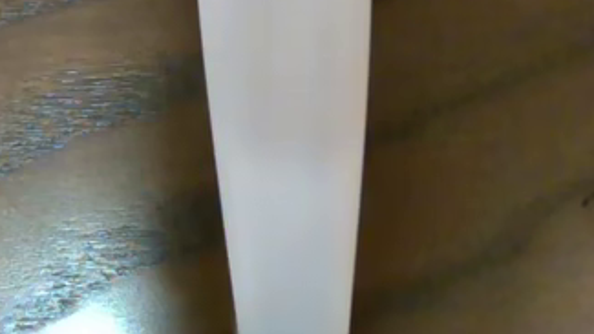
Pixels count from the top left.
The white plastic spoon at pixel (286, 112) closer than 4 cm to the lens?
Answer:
nope
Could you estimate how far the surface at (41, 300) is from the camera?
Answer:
about 9.1 cm
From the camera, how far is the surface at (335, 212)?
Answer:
about 8.5 cm
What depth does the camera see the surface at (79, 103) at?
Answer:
about 8.5 cm
